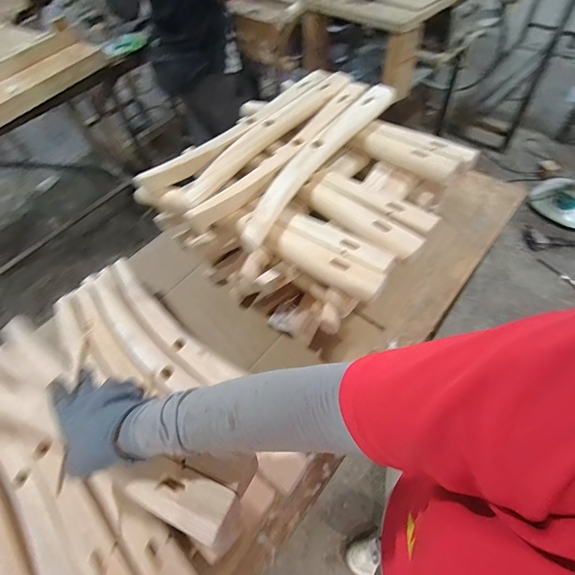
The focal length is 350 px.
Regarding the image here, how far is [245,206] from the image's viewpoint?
57.4 centimetres

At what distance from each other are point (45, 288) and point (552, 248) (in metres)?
2.54

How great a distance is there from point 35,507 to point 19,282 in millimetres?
1853

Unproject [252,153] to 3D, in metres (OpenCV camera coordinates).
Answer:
(-0.065, -0.247, 0.644)

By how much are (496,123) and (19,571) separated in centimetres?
281.8

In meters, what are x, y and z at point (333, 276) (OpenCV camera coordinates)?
(0.065, -0.016, 0.495)

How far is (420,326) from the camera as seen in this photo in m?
0.65

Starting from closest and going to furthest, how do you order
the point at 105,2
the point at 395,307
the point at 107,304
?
the point at 107,304 → the point at 395,307 → the point at 105,2

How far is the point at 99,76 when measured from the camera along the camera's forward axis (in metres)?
1.52

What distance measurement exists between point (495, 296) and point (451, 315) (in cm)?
22.1

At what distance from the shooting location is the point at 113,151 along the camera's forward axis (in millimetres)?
2189

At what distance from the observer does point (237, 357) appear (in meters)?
0.65

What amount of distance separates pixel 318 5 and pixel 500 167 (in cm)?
165.2

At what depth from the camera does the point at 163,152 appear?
243.1 cm

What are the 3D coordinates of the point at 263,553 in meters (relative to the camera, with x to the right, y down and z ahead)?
(-0.032, 0.360, 0.473)

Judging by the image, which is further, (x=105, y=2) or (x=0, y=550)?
(x=105, y=2)

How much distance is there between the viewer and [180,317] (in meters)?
0.70

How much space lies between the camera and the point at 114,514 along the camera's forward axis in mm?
400

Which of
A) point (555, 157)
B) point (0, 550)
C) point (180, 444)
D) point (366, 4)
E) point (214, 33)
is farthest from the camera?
point (555, 157)

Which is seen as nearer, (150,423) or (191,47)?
(150,423)

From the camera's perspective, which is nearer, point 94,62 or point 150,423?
point 150,423

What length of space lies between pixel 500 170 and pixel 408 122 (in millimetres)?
920

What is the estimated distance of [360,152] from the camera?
0.68m
